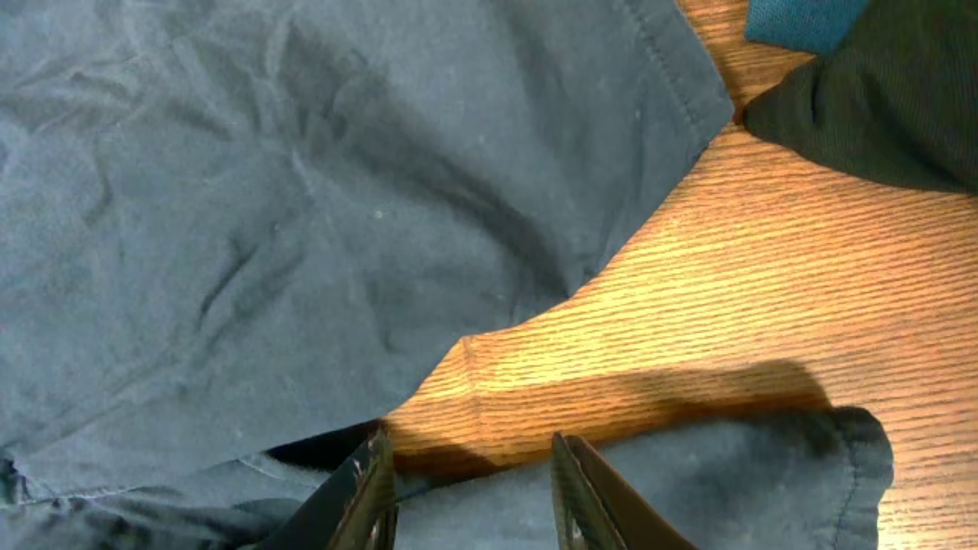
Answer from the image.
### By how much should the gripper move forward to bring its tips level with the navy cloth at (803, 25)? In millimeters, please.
103 millimeters

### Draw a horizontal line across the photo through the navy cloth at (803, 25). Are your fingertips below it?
yes

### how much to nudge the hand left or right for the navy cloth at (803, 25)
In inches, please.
3.9 inches to the right

